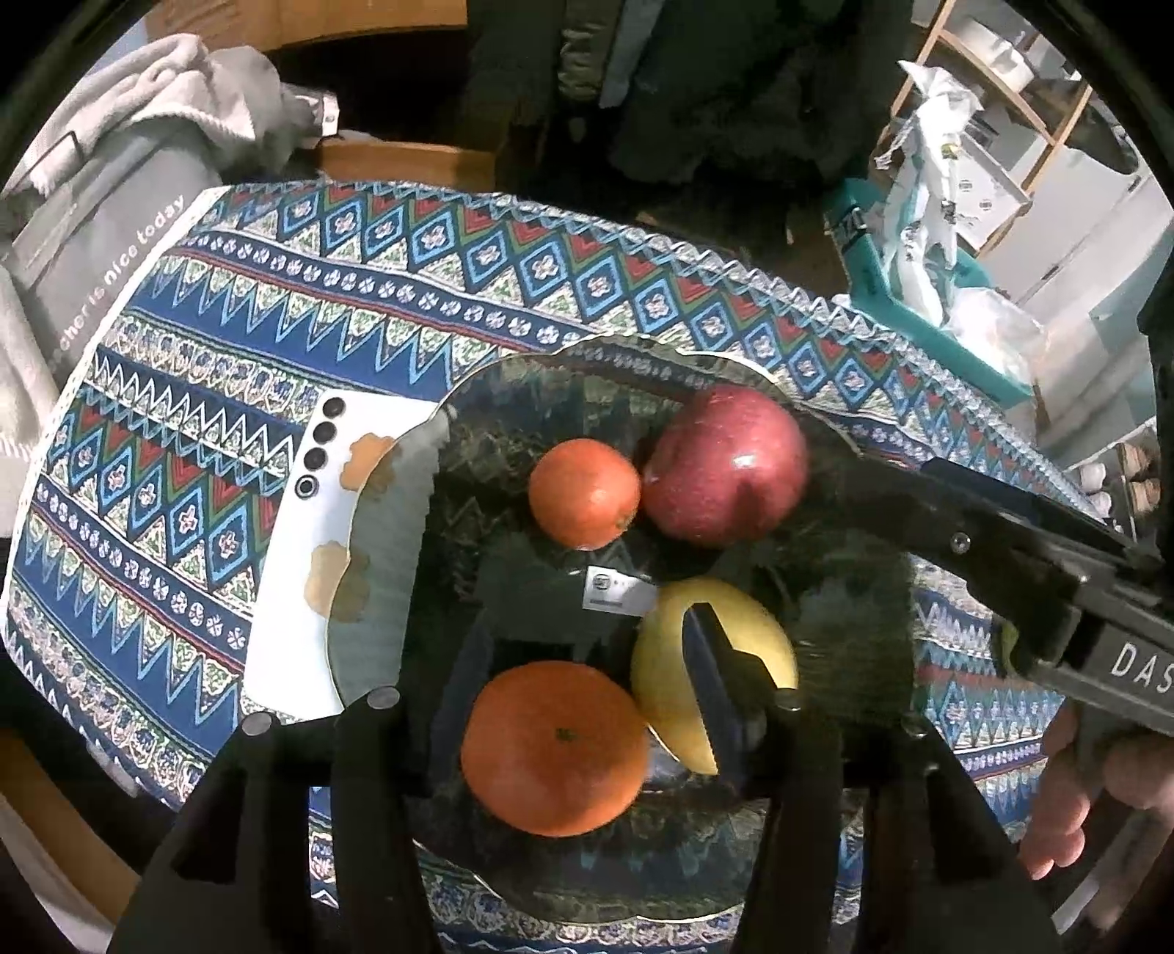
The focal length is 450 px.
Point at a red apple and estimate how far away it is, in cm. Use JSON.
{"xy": [727, 467], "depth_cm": 15.9}
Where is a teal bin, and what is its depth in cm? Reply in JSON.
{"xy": [918, 294], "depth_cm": 39.0}
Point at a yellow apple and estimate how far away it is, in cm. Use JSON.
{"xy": [661, 661], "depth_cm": 14.2}
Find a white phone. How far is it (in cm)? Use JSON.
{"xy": [294, 558], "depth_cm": 17.1}
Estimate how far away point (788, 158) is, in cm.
37.4
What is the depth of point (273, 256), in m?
0.206
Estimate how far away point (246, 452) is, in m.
0.188
